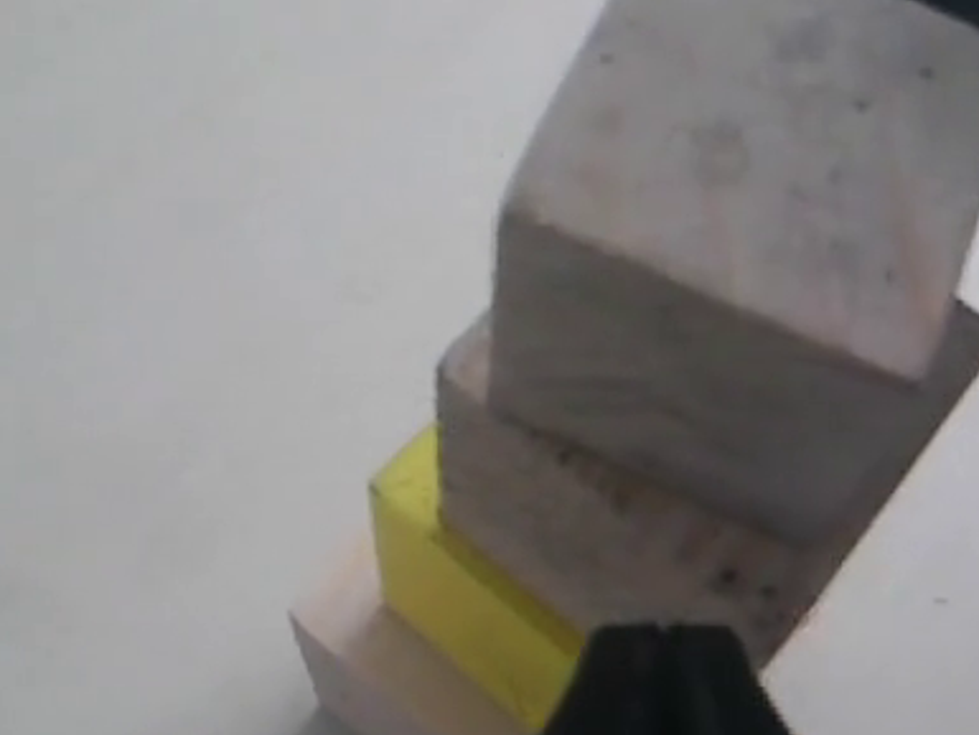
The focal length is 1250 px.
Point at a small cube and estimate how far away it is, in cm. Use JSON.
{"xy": [748, 189], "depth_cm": 10.6}
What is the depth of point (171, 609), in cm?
30.7
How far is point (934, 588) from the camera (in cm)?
34.3
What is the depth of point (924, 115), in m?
0.11
